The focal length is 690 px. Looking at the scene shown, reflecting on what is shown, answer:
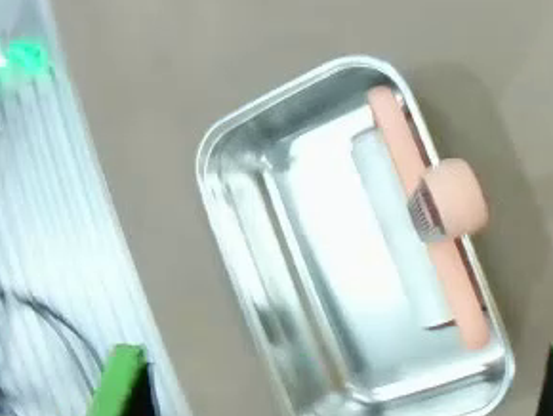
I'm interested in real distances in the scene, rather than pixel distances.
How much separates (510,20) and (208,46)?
0.624 feet

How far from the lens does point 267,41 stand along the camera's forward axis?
0.414 meters

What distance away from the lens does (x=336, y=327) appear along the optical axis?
40.4 centimetres

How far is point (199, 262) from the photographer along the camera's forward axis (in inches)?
17.78

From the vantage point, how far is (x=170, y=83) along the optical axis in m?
0.451

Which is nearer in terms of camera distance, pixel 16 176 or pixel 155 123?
pixel 155 123

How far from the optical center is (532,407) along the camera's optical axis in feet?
1.153

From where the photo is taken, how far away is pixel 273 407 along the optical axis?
0.434 meters

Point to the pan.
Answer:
[237,145]

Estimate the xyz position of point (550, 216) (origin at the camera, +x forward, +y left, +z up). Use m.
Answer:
(0.341, -0.142, -0.005)

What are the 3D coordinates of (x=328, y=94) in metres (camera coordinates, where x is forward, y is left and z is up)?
(0.365, -0.027, 0.060)

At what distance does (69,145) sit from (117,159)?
0.249m

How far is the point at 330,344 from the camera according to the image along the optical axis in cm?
40.2

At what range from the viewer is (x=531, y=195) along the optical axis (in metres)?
0.345

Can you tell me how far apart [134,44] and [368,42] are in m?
0.173

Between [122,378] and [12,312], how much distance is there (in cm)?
71.1

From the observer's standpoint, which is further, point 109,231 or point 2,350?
point 2,350

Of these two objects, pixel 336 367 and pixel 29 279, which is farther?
pixel 29 279
